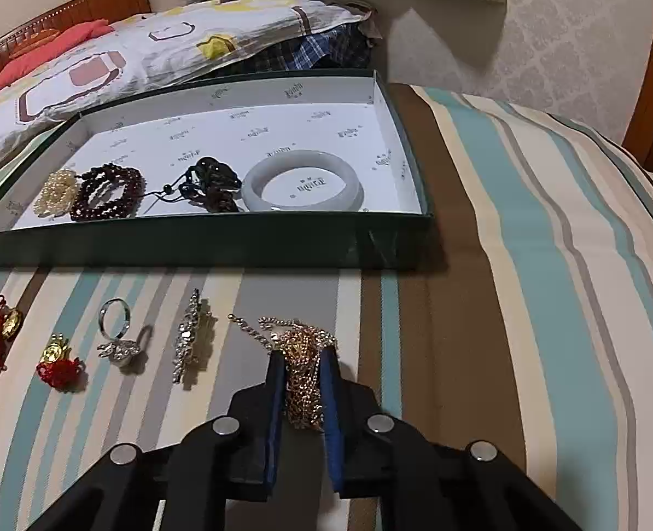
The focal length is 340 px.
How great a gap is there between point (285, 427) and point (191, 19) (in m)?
0.977

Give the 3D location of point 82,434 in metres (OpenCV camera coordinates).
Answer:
(-0.104, 0.073, 0.102)

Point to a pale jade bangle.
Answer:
[302,185]

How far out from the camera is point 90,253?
0.506 feet

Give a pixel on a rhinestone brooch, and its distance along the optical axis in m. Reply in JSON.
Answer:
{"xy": [187, 339], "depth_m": 0.132}

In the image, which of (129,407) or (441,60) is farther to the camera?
(441,60)

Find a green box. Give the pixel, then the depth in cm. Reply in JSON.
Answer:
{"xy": [201, 246], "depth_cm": 14.9}

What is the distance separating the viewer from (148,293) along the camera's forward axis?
6.00 inches

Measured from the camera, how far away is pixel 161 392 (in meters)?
0.119

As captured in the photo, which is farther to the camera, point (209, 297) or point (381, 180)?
point (381, 180)

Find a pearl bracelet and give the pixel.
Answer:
(56,199)

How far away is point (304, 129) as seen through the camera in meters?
0.258

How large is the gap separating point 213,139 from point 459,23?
2.392 ft

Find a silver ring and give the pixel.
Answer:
[116,336]

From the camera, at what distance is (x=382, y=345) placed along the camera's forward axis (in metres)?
0.134

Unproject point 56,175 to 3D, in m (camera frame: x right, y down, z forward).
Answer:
(-0.221, -0.078, 0.203)

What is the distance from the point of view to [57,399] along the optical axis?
0.362 ft

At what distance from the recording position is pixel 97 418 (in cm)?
10.8

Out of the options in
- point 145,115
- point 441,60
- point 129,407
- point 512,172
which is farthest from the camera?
point 441,60

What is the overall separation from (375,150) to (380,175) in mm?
34

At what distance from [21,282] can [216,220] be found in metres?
0.165

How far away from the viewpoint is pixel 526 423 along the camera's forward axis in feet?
0.349

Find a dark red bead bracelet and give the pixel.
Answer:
[108,191]
